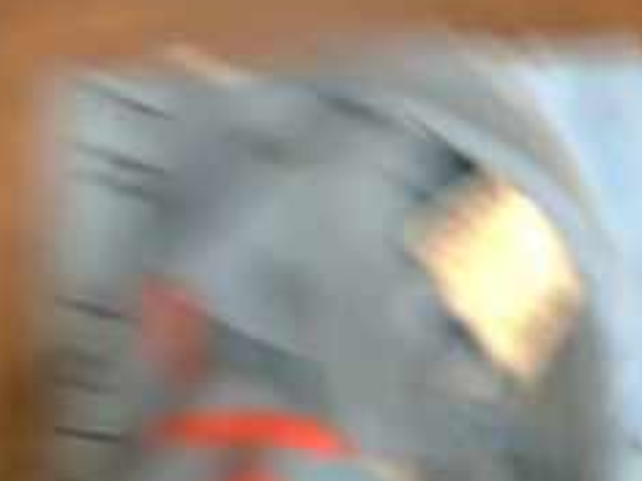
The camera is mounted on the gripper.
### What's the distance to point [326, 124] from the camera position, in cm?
approximately 23 cm

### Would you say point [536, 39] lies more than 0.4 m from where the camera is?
no

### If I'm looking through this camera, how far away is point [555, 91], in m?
approximately 0.25 m

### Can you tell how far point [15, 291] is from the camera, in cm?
approximately 26 cm

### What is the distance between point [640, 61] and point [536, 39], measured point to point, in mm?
approximately 34 mm

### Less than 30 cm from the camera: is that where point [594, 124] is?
yes

